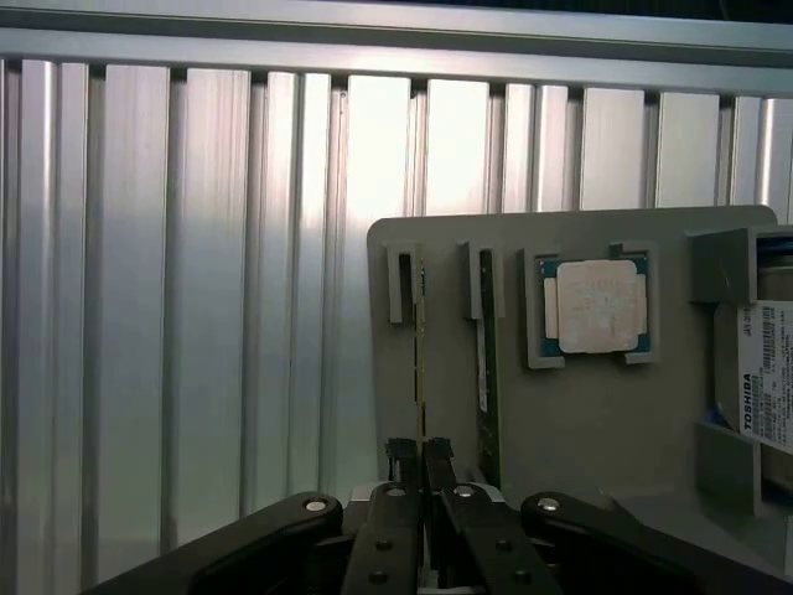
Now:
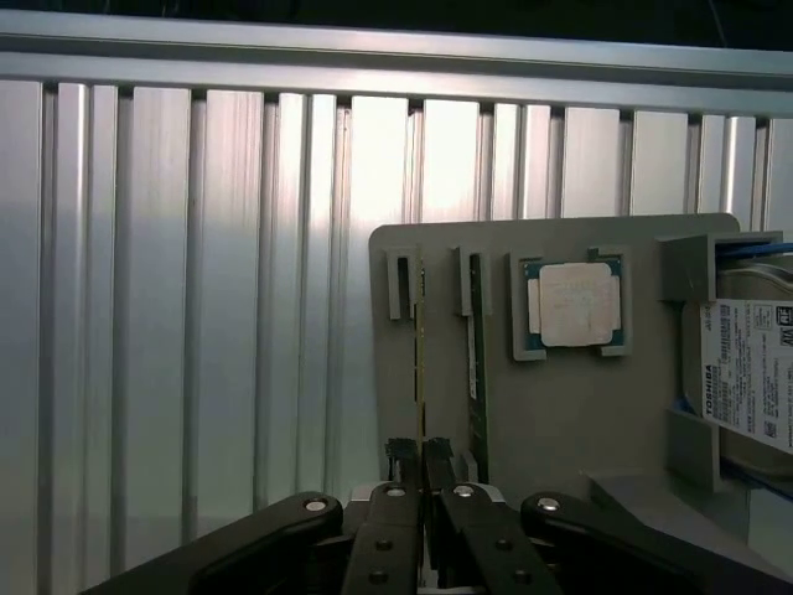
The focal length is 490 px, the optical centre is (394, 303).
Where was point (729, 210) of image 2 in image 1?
[764, 201]
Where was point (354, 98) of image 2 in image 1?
[351, 78]
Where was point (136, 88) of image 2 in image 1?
[109, 66]
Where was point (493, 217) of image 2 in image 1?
[505, 210]
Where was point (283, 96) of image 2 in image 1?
[272, 75]
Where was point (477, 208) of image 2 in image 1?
[487, 200]
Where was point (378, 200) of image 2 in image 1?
[377, 190]
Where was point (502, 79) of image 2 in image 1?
[515, 58]
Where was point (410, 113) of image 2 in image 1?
[413, 95]
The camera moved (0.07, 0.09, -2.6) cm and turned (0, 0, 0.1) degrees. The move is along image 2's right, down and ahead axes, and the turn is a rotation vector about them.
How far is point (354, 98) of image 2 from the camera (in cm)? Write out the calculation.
Match in image 1: (351, 78)
Lens distortion: small
With the camera's turn undone = (351, 78) rotated by (0, 0, -0.1) degrees = (351, 78)
Shift in y = 78 - 98 = -20 px
Pixels from centre = 78 - 303 = -225 px
Depth = (focal length × move down - pixels from centre × move ahead) / shift = (490 × 0.09 - (-225) × (-2.6)) / (-20) = (44.1 - 585) / (-20) = -540.9 / (-20) = 27.0 cm
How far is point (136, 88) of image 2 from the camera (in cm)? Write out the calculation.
Match in image 1: (109, 66)
Lens distortion: small
With the camera's turn undone = (109, 66) rotated by (0, 0, -0.1) degrees = (109, 66)
Shift in x = 109 - 136 = -27 px
Pixels from centre = 109 - 394 = -285 px
Depth = (focal length × move right - pixels from centre × move ahead) / shift = (490 × 0.07 - (-285) × (-2.6)) / (-27) = (34.3 - 741) / (-27) = -706.7 / (-27) = 26.2 cm
